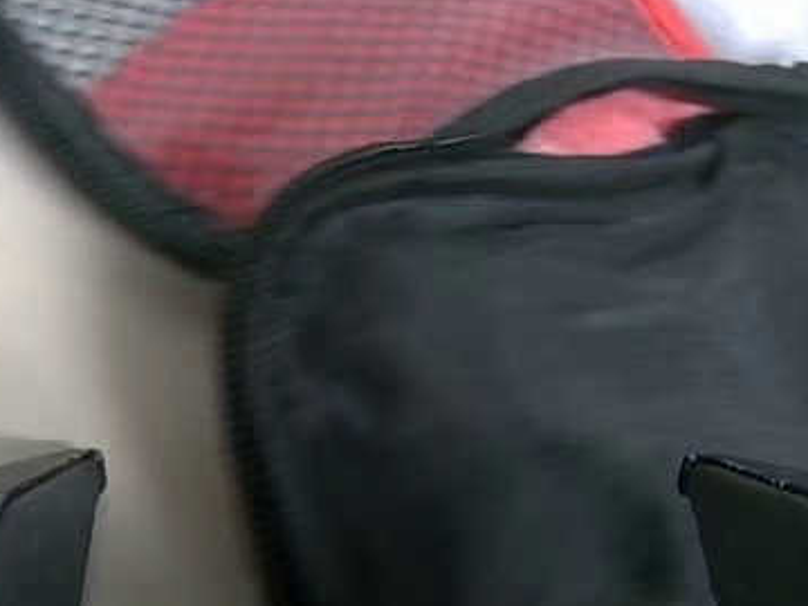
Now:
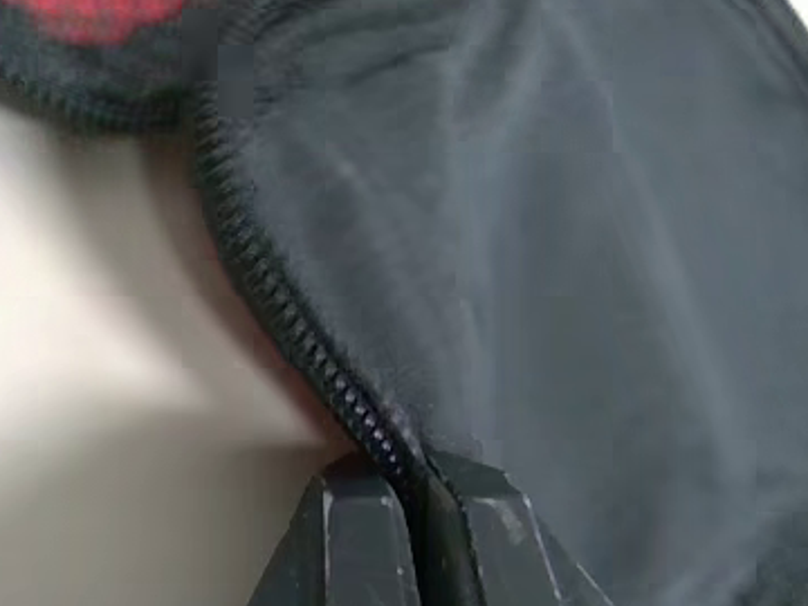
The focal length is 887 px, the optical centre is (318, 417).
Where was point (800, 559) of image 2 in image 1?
out of view
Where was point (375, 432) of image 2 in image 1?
moved
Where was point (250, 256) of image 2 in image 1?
moved
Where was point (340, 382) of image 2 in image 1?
moved
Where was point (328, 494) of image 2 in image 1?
on the gripper
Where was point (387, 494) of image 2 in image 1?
on the gripper
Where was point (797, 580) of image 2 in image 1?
out of view
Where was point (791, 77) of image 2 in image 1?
out of view
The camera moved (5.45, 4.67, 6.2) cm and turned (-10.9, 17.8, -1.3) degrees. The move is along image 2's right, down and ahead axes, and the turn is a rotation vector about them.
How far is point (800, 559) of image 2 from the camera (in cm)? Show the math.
Same point in image 1: out of view, so can't triangulate
Estimated depth ≈ 16.8 cm
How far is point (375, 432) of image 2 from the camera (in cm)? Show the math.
Same point in image 1: it moved, so can't triangulate
Estimated depth ≈ 8.8 cm
